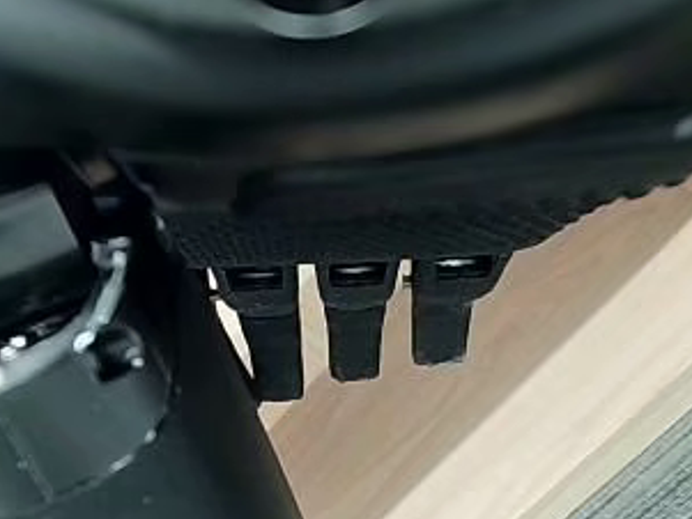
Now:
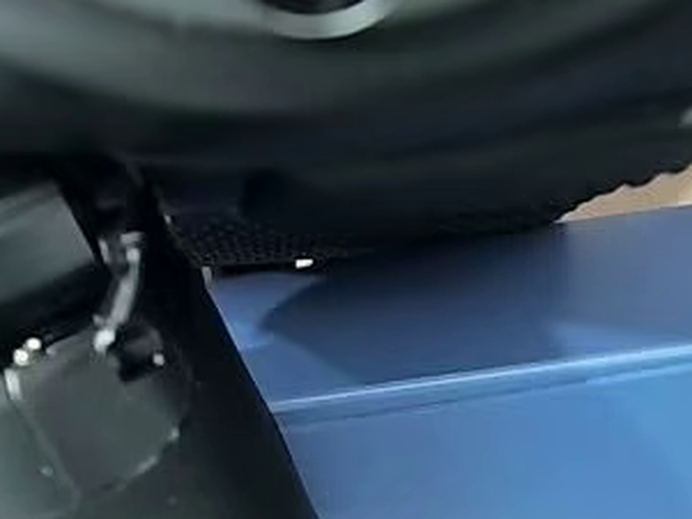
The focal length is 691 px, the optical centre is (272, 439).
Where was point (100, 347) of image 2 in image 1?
moved
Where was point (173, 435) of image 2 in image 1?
moved
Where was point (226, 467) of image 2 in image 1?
on the gripper
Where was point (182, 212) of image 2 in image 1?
on the gripper
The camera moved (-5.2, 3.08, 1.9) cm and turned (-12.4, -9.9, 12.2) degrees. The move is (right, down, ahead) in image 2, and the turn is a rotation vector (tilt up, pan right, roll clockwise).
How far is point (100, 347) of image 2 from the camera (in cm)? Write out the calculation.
Same point in image 1: it moved, so can't triangulate
Estimated depth ~ 5.4 cm
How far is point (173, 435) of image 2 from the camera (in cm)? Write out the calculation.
Same point in image 1: it moved, so can't triangulate
Estimated depth ~ 5.6 cm
